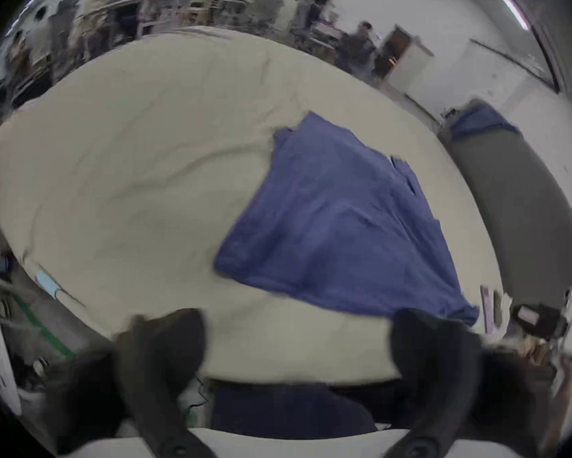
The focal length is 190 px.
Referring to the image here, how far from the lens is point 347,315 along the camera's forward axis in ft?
0.743

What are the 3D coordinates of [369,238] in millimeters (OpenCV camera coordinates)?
(134, 16, 294)

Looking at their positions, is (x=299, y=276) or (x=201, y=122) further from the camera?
(x=201, y=122)

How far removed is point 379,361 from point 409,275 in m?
0.154

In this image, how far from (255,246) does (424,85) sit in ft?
27.036

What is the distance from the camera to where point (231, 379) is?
0.155 metres

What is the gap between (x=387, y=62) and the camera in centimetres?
429.2

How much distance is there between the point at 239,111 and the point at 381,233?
0.359 m

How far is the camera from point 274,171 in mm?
287

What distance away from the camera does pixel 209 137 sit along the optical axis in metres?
0.279

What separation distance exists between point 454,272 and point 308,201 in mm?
372

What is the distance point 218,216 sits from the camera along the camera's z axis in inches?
9.01

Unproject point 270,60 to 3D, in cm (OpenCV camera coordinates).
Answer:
(-6.9, -65.1, 55.9)

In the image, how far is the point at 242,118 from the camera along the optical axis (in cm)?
32.8

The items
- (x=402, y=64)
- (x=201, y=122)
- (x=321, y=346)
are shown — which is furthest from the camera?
(x=402, y=64)

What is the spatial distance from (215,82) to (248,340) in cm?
52.4

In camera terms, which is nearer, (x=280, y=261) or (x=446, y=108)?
(x=280, y=261)

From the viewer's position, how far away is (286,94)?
1.431 feet

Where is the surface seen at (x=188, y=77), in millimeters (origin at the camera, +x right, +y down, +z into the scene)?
(-255, -377, 347)

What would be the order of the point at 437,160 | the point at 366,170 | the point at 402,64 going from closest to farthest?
the point at 366,170, the point at 437,160, the point at 402,64

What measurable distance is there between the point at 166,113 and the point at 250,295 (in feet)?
1.142

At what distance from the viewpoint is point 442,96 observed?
4.408 metres

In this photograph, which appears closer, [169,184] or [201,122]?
[169,184]
